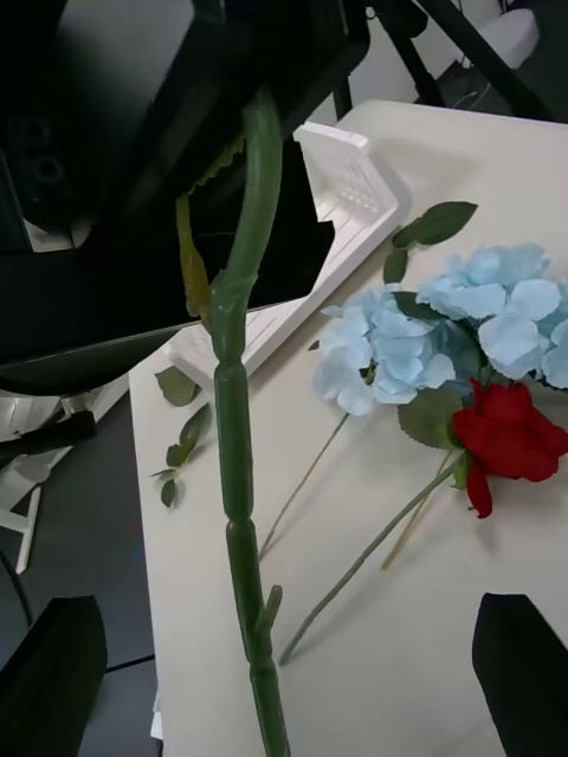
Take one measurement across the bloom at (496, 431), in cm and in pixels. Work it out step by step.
Actual span ≈ 6.9 cm
Endpoints: (473, 395), (525, 478)
Apparent span = √((525 - 473)² + (478 - 395)²) = 98 px
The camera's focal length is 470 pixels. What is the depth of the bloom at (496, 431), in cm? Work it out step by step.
Depth = focal length · actual span / apparent span = 470 · 6.9 / 98 = 33.1 cm
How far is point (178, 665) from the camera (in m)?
0.488
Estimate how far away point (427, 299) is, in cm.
39.4
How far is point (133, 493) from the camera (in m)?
2.283
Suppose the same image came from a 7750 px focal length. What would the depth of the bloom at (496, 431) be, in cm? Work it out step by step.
Depth = focal length · actual span / apparent span = 7750 · 6.9 / 98 = 545.7 cm
